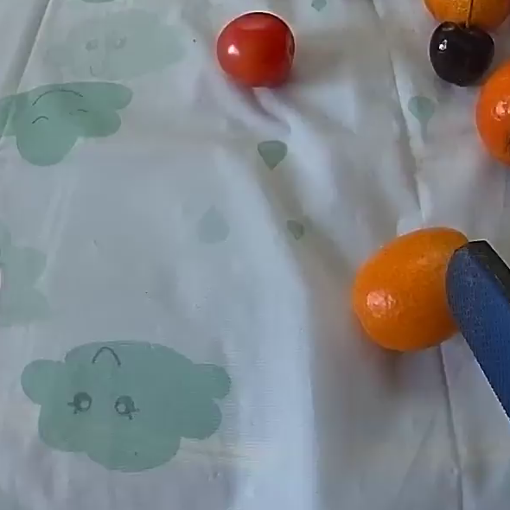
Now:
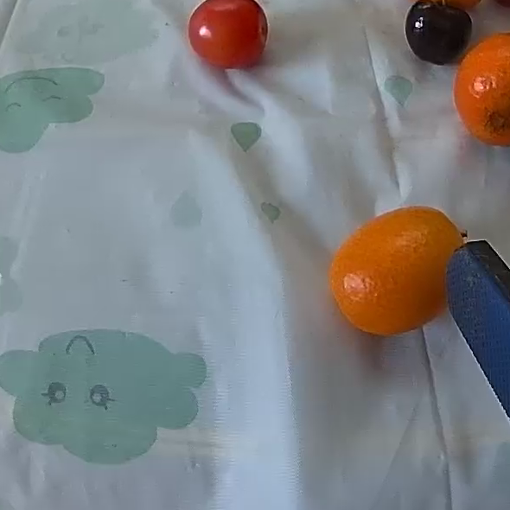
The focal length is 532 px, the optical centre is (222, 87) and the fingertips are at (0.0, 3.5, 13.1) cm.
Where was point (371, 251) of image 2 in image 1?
[393, 270]
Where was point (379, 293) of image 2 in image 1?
[400, 311]
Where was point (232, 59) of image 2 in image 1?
[259, 77]
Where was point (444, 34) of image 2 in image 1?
[467, 55]
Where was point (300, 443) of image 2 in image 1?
[319, 454]
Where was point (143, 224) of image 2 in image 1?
[169, 239]
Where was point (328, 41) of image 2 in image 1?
[352, 61]
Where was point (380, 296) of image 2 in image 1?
[401, 313]
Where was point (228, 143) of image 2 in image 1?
[254, 160]
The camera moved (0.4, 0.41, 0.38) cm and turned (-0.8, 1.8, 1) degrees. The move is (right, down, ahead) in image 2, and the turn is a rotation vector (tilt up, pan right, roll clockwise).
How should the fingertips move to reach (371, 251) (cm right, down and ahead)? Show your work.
Match in image 1: (393, 270)
Lens distortion: too large to triangulate
Depth by eye ≈ 13.7 cm
Right of the camera ≈ 4.1 cm
Down from the camera ≈ 4.5 cm
Offset = (right, down, depth) - fingertips = (4.1, 4.5, 13.7) - (0.0, 3.5, 13.1) = (4.1, 1.0, 0.6) cm
If I closed now, would that point be between the fingertips? maybe
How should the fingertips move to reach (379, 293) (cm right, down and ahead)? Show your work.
Match in image 1: (400, 311)
Lens distortion: too large to triangulate
Depth by eye ≈ 13.0 cm
Right of the camera ≈ 4.2 cm
Down from the camera ≈ 5.5 cm
Offset = (right, down, depth) - fingertips = (4.2, 5.5, 13.0) - (0.0, 3.5, 13.1) = (4.2, 2.0, -0.1) cm
If I closed now, would that point be between the fingertips? no
